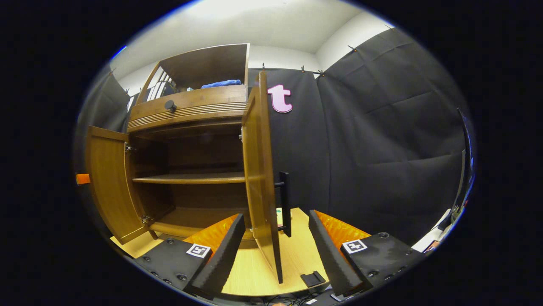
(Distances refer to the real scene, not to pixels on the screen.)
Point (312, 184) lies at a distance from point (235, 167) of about 64 centimetres.
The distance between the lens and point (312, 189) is 105 centimetres.
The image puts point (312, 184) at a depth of 105 centimetres.
